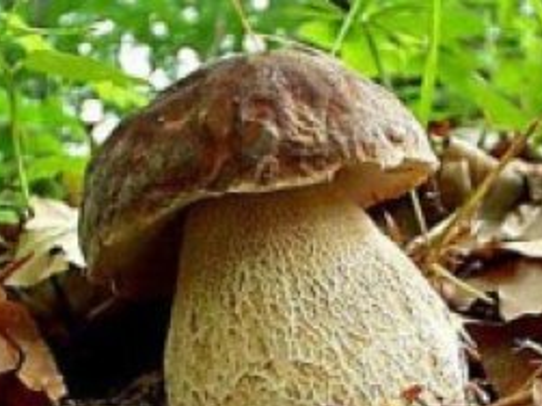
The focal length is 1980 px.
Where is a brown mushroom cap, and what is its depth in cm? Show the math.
Location: (240, 154)
Edge pixels: (80, 219), (396, 102)
Span in the image = sqrt((396 - 80)**2 + (219 - 102)**2) = 337 px
Physical span ~ 9.6 cm
Depth = focal length * physical span / span in the image = 1980 * 9.6 / 337 = 56.4 cm
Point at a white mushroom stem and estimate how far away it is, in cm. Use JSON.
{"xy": [294, 329], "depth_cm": 58.4}
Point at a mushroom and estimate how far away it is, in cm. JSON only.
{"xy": [271, 258], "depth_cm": 59.2}
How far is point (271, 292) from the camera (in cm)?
58.9
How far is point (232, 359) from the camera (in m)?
0.585
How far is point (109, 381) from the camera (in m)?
0.684
